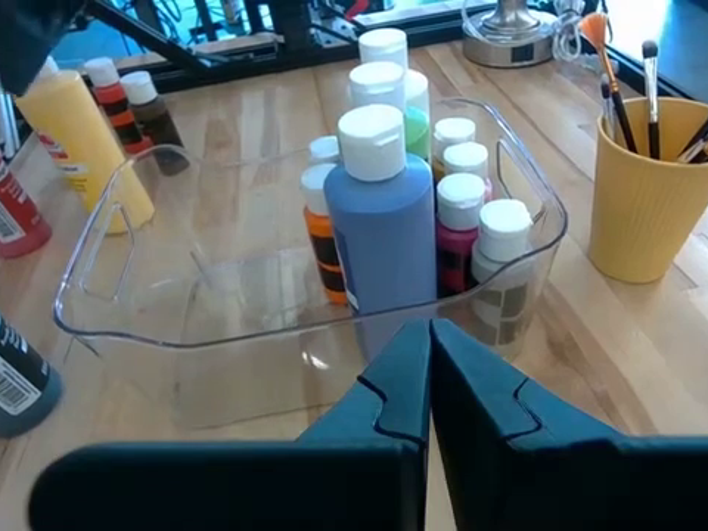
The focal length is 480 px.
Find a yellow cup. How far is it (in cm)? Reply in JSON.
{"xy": [654, 193], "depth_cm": 27.7}
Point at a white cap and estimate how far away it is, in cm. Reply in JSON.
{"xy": [372, 142], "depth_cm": 19.2}
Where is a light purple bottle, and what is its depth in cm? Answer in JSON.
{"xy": [379, 185], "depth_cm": 20.7}
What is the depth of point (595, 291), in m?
0.34
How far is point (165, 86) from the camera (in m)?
0.67
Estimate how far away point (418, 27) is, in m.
0.71
